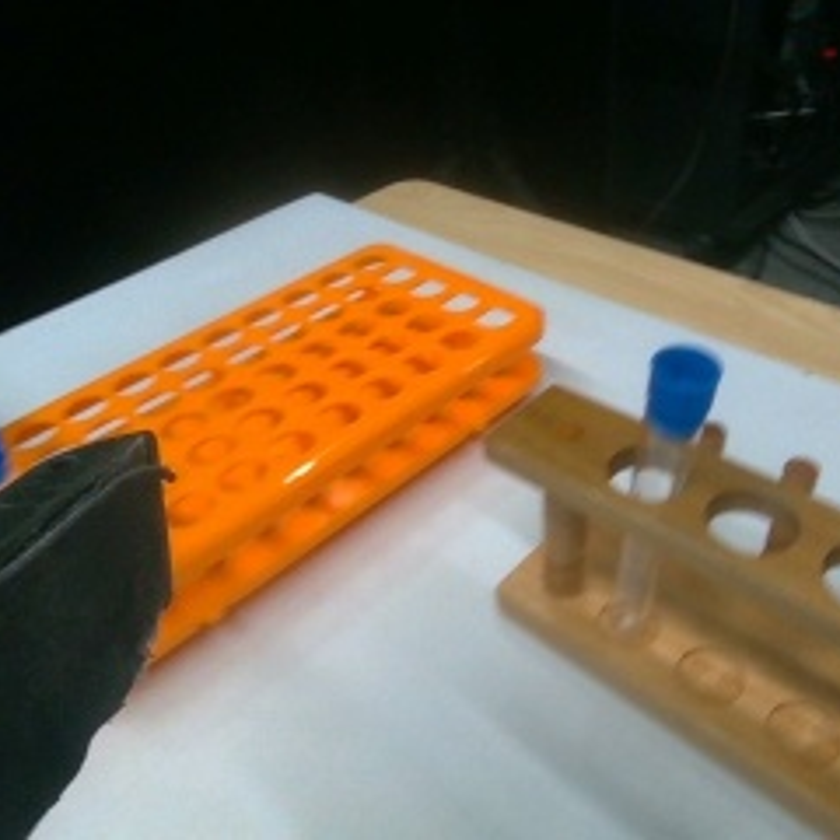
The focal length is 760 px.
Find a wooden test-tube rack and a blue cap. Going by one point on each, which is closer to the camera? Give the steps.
Wooden test-tube rack: pixel (789, 677), depth: about 23.1 cm
Blue cap: pixel (684, 365), depth: about 17.7 cm
Compare the depths: 17.7 < 23.1
Answer: blue cap
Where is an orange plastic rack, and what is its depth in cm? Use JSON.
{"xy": [302, 404], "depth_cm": 31.5}
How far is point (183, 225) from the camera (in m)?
1.250
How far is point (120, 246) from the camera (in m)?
1.169
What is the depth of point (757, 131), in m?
1.602
